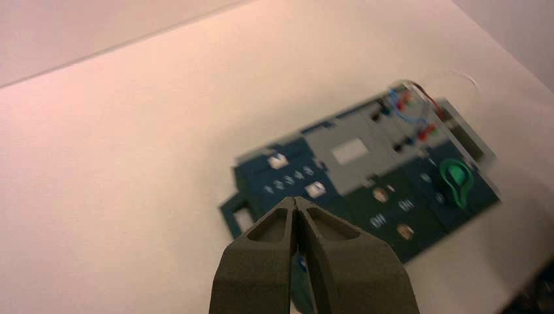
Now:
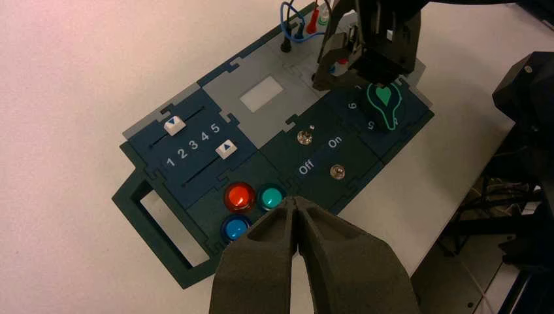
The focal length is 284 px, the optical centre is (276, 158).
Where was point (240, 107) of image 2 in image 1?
[331, 158]
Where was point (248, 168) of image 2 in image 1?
[329, 209]
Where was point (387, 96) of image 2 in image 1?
[459, 175]
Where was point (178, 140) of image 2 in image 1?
[277, 174]
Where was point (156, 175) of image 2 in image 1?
[255, 197]
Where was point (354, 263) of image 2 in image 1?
on the gripper
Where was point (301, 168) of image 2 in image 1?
[373, 219]
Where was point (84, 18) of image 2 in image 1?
[214, 63]
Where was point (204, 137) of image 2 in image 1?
[298, 176]
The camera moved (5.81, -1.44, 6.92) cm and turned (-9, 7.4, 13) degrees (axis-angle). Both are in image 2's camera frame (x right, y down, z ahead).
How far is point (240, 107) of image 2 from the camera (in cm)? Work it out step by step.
Match in image 1: (331, 158)
Lens distortion: small
Without the rotation = (331, 158) rotated by (9, -7.4, -13) degrees = (288, 105)
Disparity in x = 288 − 240 = 48 px
Pixels from centre = 288 − 276 = 12 px
Depth = (focal length × move right − pixels from centre × move ahead) ÷ disparity = (284 × 5.81 − 12 × 6.92) ÷ 48 = (1650.04 − 83.04) ÷ 48 = 1567 ÷ 48 = 32.6 cm
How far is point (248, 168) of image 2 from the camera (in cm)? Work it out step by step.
Match in image 1: (329, 209)
Lens distortion: small
Without the rotation = (329, 209) rotated by (9, -7.4, -13) degrees = (296, 155)
Disparity in x = 296 − 248 = 48 px
Pixels from centre = 296 − 276 = 20 px
Depth = (focal length × move right − pixels from centre × move ahead) ÷ disparity = (284 × 5.81 − 20 × 6.92) ÷ 48 = (1650.04 − 138.4) ÷ 48 = 1511.64 ÷ 48 = 31.5 cm
